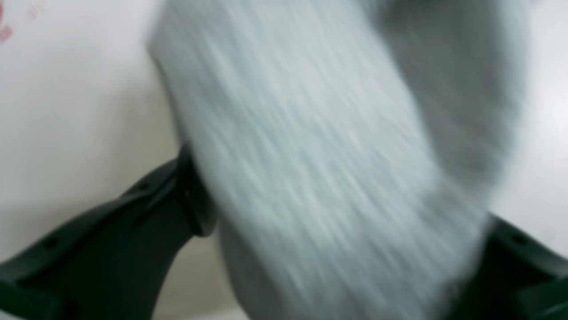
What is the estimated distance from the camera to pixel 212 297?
0.173 meters

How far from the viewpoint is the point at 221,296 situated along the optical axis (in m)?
0.173

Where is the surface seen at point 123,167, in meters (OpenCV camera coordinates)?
(-0.122, 0.004, 0.177)

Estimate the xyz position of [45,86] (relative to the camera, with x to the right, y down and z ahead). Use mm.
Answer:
(-193, -60, 187)

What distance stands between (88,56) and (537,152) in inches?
12.77

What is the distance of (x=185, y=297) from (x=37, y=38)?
0.776ft

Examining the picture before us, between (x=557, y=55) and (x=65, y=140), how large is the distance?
0.351 m

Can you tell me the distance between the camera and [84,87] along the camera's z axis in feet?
0.603

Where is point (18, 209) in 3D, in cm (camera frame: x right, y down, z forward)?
(-21.4, 3.7, 18.6)

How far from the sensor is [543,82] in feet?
0.490

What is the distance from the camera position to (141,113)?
17.9 centimetres

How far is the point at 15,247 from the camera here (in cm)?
18.7

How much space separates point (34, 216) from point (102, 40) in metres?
0.147

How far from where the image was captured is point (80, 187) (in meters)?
0.180

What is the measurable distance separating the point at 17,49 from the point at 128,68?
0.104 meters

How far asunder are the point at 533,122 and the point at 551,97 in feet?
0.077

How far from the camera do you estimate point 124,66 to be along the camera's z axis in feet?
0.597

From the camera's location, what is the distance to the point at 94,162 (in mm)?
179
